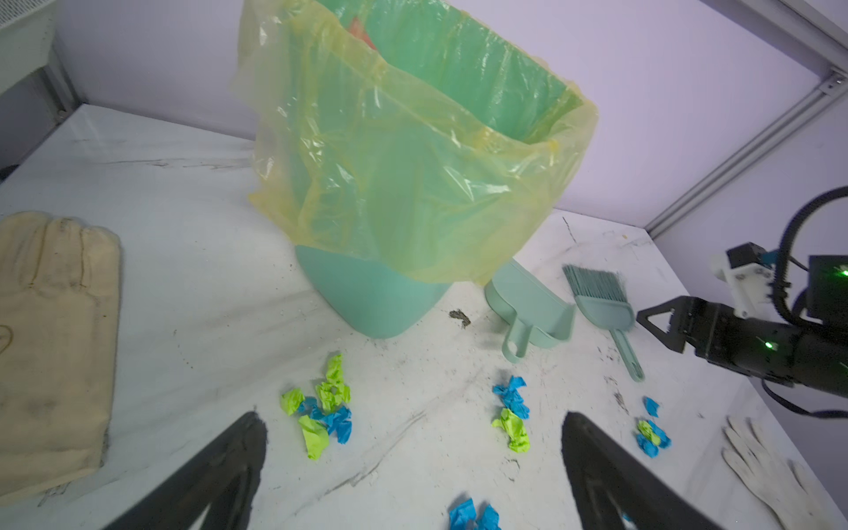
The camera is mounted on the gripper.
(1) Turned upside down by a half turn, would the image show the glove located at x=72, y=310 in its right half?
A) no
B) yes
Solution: B)
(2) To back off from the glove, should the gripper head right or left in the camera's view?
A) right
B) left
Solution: A)
